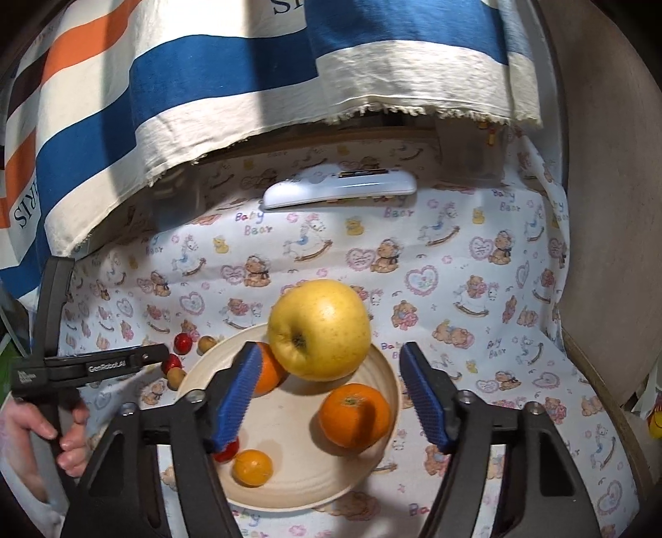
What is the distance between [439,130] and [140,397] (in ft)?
1.50

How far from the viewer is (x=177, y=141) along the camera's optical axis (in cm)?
14.2

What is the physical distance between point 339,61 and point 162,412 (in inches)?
8.39

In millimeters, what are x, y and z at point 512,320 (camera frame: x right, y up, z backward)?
(220, -51, -249)

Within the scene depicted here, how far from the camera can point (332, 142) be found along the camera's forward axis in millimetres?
316

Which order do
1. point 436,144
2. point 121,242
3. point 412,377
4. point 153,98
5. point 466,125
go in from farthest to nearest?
point 436,144 → point 121,242 → point 466,125 → point 153,98 → point 412,377

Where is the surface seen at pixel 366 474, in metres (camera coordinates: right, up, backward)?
(0.022, -0.120, -0.122)

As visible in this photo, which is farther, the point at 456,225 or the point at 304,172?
the point at 304,172

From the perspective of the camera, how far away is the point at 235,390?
79mm

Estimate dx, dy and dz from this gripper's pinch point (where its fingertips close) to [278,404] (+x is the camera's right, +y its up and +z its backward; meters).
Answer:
(-0.047, -0.073, -0.071)

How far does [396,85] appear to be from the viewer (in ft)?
0.41

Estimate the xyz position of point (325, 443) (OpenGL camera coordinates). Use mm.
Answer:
(-4, -125, -165)

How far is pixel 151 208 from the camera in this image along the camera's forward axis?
23.0 cm

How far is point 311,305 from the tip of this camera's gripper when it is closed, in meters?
0.06

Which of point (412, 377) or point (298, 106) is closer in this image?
point (412, 377)

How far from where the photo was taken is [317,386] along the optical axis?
0.702 ft

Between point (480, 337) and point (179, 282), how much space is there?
34.5 centimetres

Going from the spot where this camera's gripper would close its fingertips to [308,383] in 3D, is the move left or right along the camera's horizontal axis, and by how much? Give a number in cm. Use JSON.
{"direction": "left", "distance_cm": 2.2}

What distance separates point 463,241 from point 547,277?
14.7 centimetres

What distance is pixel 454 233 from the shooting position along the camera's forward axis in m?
0.24

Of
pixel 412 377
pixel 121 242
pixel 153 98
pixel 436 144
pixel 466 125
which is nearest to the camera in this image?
pixel 412 377

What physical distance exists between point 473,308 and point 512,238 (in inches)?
3.50

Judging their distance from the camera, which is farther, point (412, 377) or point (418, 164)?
point (418, 164)

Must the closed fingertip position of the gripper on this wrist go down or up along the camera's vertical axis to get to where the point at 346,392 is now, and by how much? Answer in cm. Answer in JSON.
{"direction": "down", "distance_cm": 4.2}

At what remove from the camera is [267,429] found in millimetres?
178

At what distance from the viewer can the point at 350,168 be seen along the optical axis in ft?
0.98

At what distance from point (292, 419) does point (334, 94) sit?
25.2 cm
